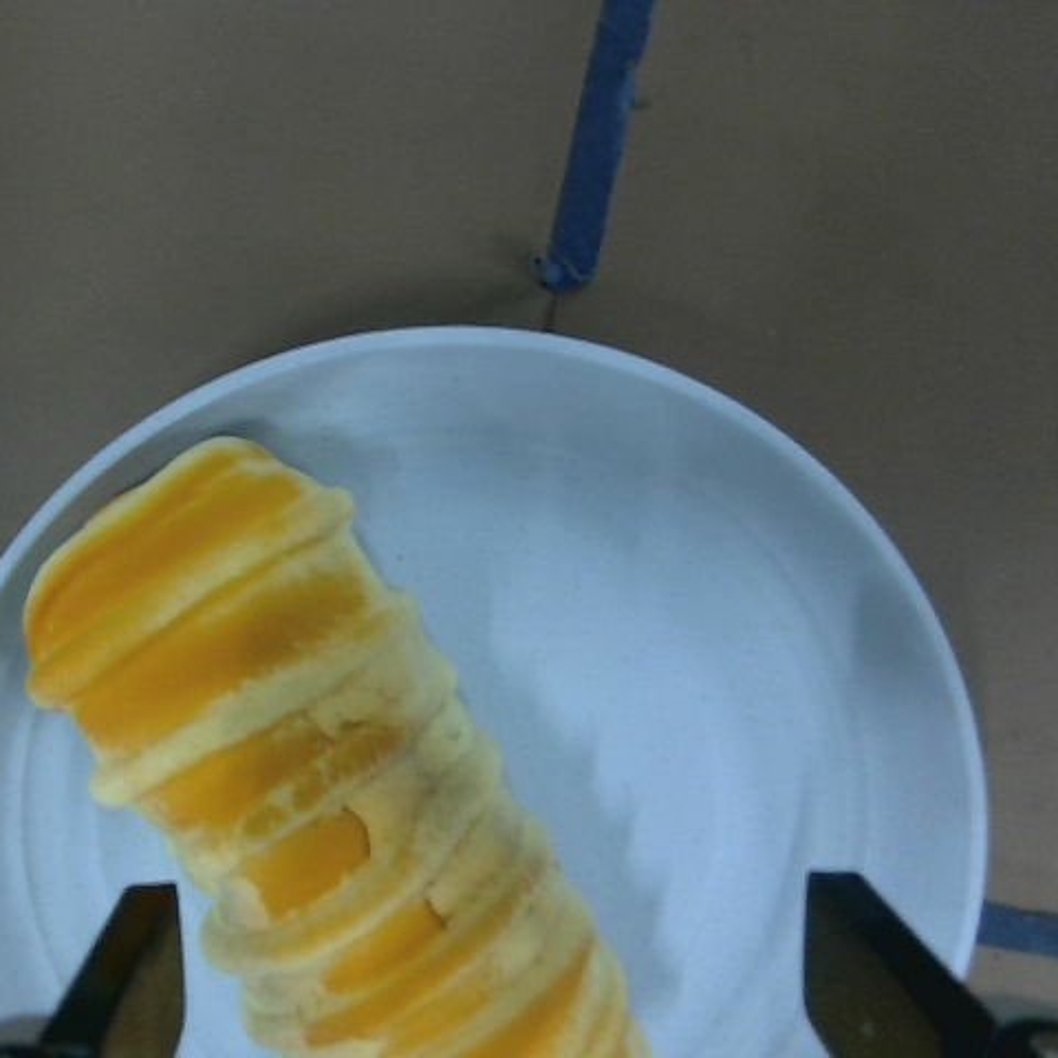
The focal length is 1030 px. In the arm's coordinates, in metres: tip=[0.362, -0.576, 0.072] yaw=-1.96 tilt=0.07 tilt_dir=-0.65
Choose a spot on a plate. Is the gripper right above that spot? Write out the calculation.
Plate: at (702, 655)
Spot straight below the gripper: (474, 846)
Gap right in the picture: about 0.051 m
Gap up in the picture: about 0.028 m
Picture right, in the arm's axes = (cos(yaw), sin(yaw)) = (cos(-1.96), sin(-1.96)) = (-0.379, -0.925)
Picture up, in the arm's axes = (-sin(yaw), cos(yaw)) = (0.925, -0.379)
Move = gap right * picture right + gap up * picture up = 0.051 * (-0.379, -0.925) + 0.028 * (0.925, -0.379) = (0.007, -0.058) m
Goal = tip + move = (0.362, -0.576) + (0.007, -0.058) = (0.369, -0.634) m
Distance to move = sqrt(0.007^2 + (-0.058)^2) = 0.058 m
Lined up (within 0.02 m)? 0.058 >= 0.02, so no
